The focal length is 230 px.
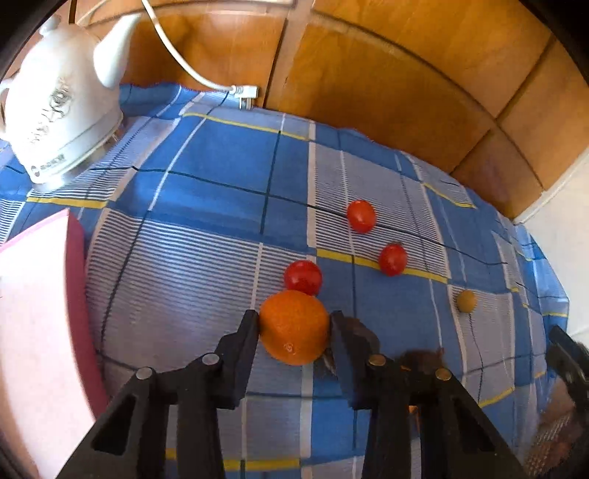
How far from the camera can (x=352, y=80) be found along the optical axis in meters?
0.244

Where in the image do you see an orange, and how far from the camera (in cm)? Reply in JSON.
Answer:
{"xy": [294, 326], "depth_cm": 10.9}

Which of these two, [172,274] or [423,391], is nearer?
[423,391]

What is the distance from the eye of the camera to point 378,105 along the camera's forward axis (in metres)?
0.275

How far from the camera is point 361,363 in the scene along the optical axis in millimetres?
79

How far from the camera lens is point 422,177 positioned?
297mm

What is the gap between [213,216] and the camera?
0.549 feet

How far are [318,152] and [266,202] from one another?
0.110 metres

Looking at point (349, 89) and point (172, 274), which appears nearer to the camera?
point (172, 274)

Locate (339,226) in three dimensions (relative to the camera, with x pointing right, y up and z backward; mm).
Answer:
(43, 28, -202)

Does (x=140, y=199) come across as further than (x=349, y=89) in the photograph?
No

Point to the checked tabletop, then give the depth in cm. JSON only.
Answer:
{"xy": [221, 177], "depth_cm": 18.7}

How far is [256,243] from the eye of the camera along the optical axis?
16.8 cm

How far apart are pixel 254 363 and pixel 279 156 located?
0.197 m

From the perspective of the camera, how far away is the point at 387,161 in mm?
284

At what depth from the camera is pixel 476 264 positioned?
9.96 inches

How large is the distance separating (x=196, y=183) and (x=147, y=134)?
0.114 metres

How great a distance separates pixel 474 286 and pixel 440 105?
0.287 meters

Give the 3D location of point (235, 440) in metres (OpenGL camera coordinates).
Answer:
(-0.035, -0.110, -0.101)
